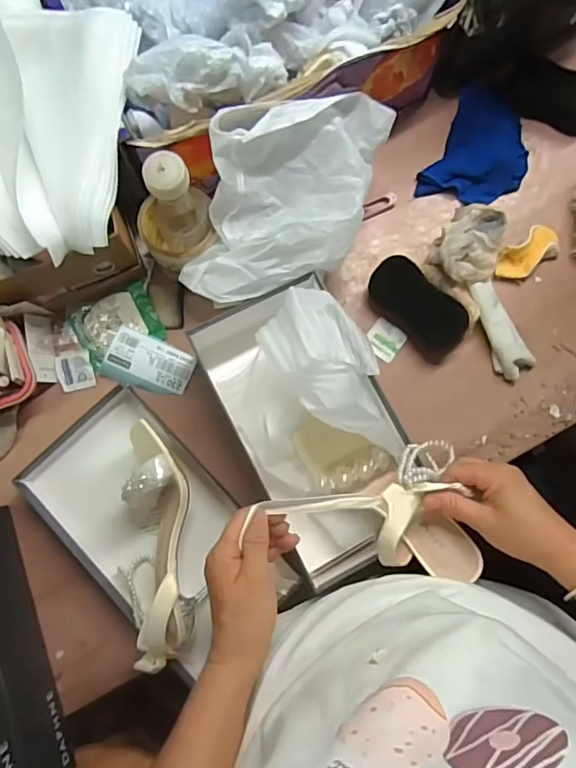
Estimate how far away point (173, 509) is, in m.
0.495
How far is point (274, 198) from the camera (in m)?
0.475
